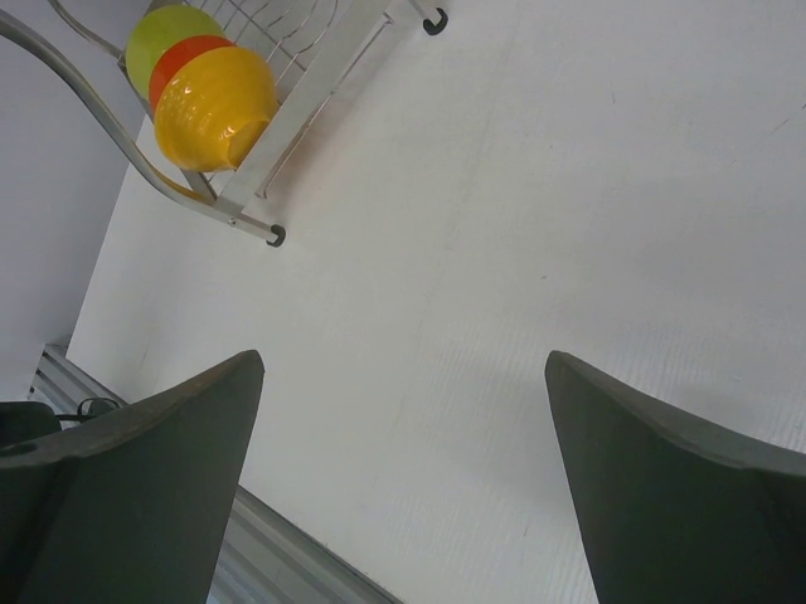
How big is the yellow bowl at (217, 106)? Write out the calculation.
Real size ~ 12.0 cm
Opposite edges: (175, 164), (254, 53)
Apparent size = sqrt((254 - 175)**2 + (164 - 53)**2) = 136 px
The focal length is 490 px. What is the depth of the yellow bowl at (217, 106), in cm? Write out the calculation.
Depth = focal length * real size / apparent size = 490 * 12.0 / 136 = 43.2 cm
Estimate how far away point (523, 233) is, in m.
0.37
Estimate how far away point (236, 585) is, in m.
0.45
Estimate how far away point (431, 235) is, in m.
0.41
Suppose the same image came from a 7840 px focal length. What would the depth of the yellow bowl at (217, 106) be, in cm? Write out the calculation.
Depth = focal length * real size / apparent size = 7840 * 12.0 / 136 = 691.8 cm
